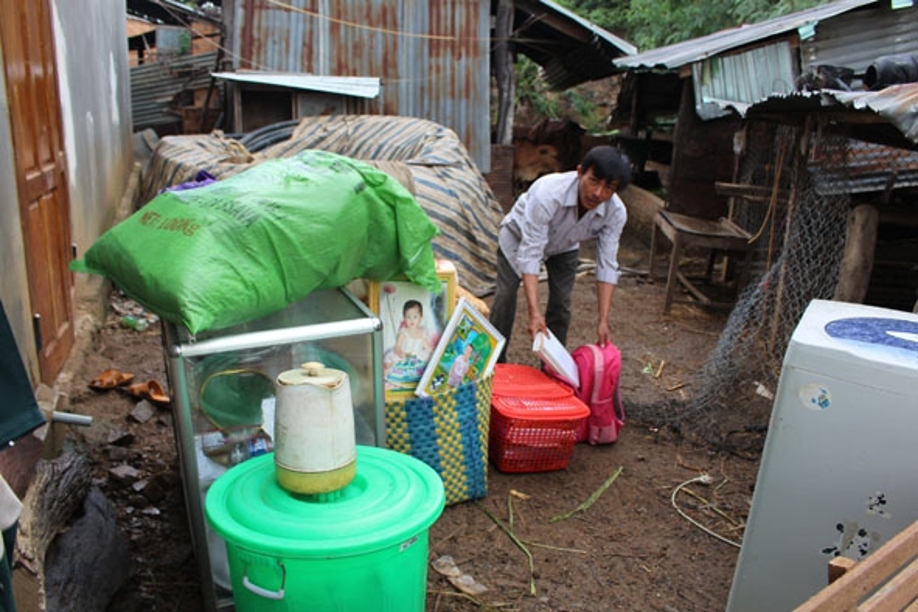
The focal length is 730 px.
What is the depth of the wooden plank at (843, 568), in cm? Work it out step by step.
Opposite edges: (828, 582), (856, 561)
True size ≈ 8.6 cm
Size in the image = sqrt((856 - 828)^2 + (582 - 561)^2) = 35 px
Depth = focal length * true size / size in the image = 730 * 8.6 / 35 = 179.4 cm
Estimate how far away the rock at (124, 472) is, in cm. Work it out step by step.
Opposite edges: (109, 469), (139, 477)
True size ≈ 14.6 cm
Size in the image = sqrt((139 - 109)^2 + (477 - 469)^2) = 31 px
Depth = focal length * true size / size in the image = 730 * 14.6 / 31 = 343.8 cm
